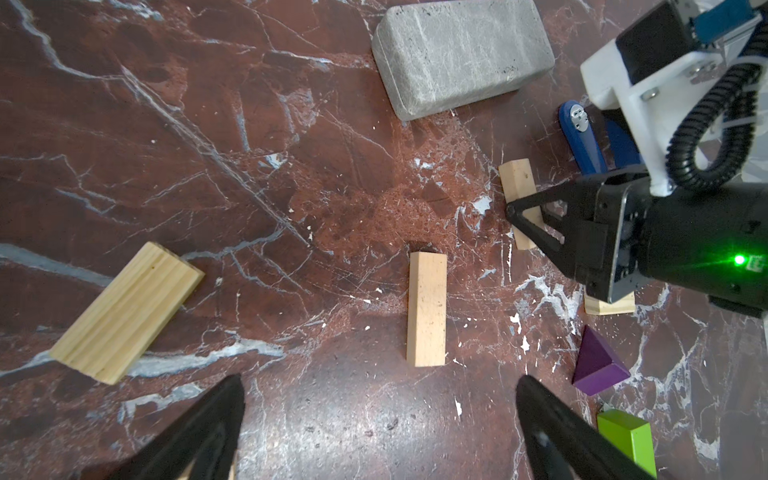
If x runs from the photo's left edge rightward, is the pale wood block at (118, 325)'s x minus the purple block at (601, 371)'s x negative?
Yes
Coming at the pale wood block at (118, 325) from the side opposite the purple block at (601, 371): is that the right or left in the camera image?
Left
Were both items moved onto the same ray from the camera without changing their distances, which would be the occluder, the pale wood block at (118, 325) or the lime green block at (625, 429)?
The pale wood block
